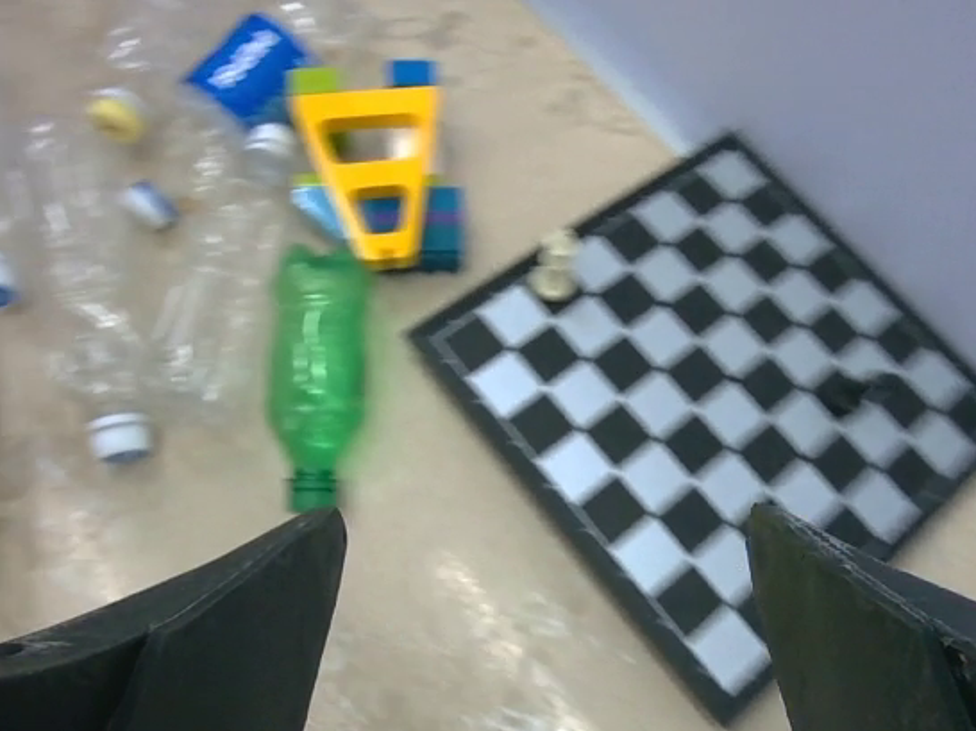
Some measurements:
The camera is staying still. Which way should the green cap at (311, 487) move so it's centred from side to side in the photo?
right

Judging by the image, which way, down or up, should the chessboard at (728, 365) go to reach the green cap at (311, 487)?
down

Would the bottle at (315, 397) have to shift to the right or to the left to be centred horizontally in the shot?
right

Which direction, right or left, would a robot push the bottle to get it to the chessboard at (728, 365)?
right

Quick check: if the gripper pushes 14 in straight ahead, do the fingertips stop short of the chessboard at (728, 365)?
No.

